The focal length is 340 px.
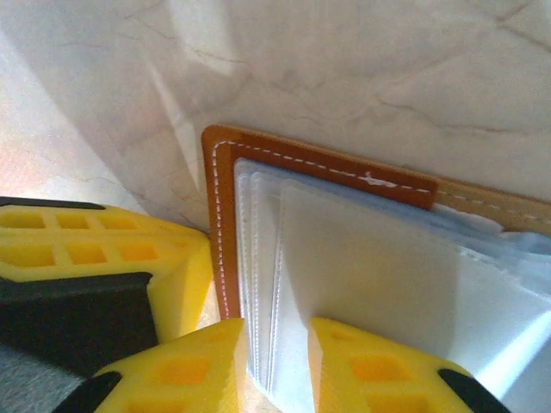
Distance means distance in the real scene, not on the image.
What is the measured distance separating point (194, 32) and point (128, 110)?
0.04 metres

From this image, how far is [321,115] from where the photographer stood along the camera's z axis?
73 millimetres

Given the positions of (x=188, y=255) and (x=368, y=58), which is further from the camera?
(x=188, y=255)

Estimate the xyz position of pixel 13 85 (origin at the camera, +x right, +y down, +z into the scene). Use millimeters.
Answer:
(-106, -50, 137)

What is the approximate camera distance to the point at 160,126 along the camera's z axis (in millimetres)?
102

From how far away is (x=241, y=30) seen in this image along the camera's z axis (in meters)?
0.07

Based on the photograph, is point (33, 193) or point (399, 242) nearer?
point (399, 242)

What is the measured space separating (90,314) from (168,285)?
18 millimetres

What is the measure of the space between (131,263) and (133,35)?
0.06 m

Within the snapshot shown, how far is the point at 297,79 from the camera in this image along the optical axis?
0.07 meters

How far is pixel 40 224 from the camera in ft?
0.29

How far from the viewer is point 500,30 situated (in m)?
0.05

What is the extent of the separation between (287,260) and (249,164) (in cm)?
2.6

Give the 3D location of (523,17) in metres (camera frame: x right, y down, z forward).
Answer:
(0.037, -0.028, 0.049)

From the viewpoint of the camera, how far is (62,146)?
14.0 centimetres

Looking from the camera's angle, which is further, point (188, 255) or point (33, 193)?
point (33, 193)

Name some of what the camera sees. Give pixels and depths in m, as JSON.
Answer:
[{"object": "credit cards", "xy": [370, 276], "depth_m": 0.074}]

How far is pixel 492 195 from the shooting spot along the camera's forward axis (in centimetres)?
6.1
